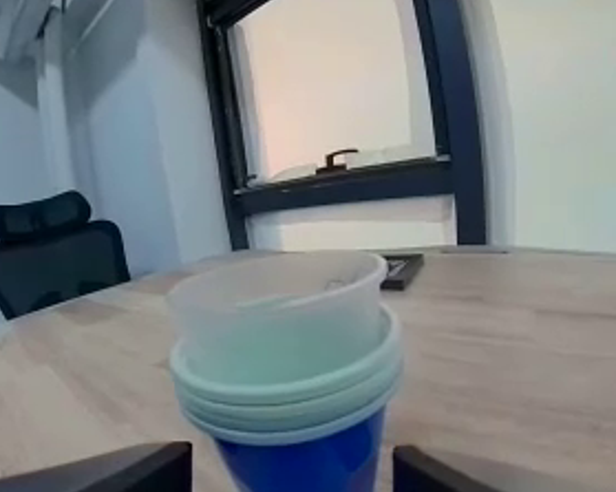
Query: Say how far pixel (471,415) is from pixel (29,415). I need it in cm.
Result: My estimate is 32.9 centimetres.
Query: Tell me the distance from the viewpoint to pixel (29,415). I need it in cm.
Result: About 19.9 centimetres.
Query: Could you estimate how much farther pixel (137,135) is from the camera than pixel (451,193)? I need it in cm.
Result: About 33.0 centimetres further away.
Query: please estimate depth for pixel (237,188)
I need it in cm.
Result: 136.8 centimetres or so.
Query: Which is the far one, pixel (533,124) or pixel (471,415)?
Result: Pixel (533,124) is the more distant one.
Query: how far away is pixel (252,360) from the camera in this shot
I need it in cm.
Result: Depth: 7.6 centimetres.
